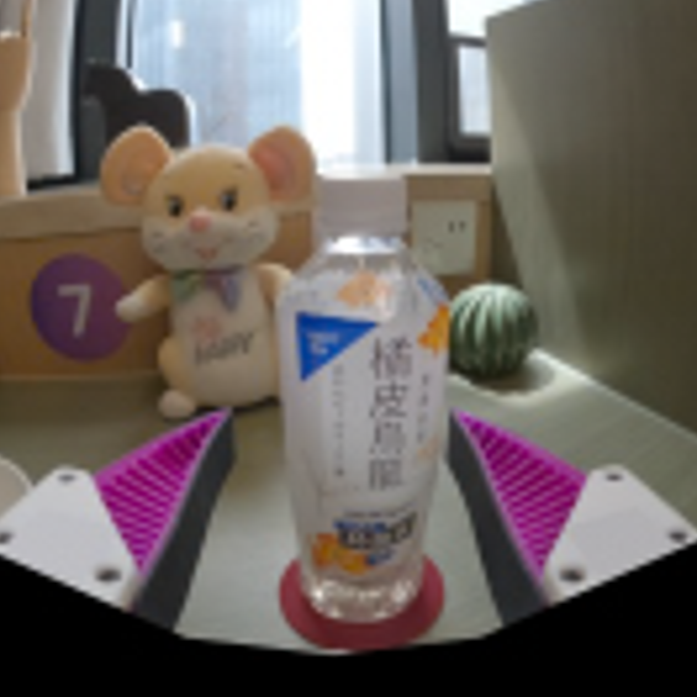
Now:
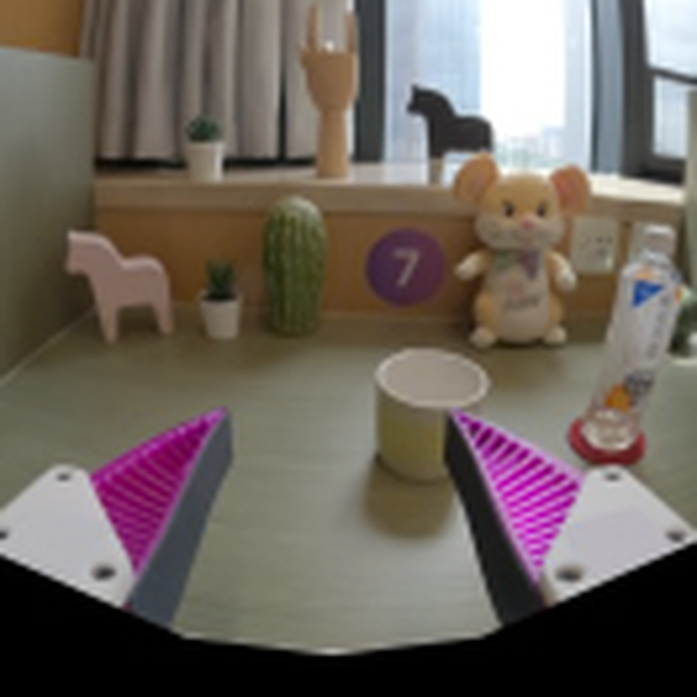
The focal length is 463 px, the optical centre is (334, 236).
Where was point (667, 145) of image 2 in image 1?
[478, 120]
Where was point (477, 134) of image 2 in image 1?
[166, 114]
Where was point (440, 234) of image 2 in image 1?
[112, 258]
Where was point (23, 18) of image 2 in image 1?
out of view
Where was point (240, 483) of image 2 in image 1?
out of view
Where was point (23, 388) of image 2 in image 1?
out of view
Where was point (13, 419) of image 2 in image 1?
out of view
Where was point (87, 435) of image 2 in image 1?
out of view
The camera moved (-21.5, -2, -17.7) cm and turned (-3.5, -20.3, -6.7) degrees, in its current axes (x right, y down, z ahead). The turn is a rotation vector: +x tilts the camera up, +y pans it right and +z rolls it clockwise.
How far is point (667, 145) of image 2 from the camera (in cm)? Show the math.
In image 1: (478, 120)
Lens distortion: too large to triangulate
Estimated depth: about 111.5 cm
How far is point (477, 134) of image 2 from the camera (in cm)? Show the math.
In image 1: (166, 114)
Lens distortion: too large to triangulate
Estimated depth: about 68.3 cm
